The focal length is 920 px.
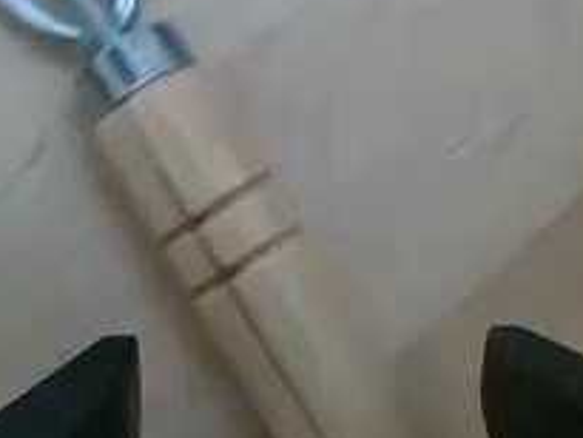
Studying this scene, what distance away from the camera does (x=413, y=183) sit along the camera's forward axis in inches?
5.11

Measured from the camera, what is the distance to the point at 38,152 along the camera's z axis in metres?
0.112

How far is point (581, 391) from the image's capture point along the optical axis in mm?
87

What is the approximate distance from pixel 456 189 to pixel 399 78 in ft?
0.058

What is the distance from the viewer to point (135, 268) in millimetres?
115

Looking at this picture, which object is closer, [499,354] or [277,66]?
[499,354]

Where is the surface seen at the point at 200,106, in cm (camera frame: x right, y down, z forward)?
(-1.1, -1.3, 10.9)

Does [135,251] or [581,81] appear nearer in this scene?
[135,251]

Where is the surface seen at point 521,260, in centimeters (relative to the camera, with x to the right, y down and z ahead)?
(3.2, 0.6, 13.4)

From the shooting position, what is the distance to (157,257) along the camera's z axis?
0.380 feet

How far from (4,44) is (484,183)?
0.069 metres

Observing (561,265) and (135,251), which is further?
(561,265)

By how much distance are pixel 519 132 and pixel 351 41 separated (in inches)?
1.13

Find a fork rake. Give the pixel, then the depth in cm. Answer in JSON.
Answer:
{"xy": [154, 135], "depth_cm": 10.7}

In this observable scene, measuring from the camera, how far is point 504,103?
0.137m

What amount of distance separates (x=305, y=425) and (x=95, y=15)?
57 millimetres

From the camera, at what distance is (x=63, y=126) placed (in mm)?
114

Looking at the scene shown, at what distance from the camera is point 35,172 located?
0.367 feet
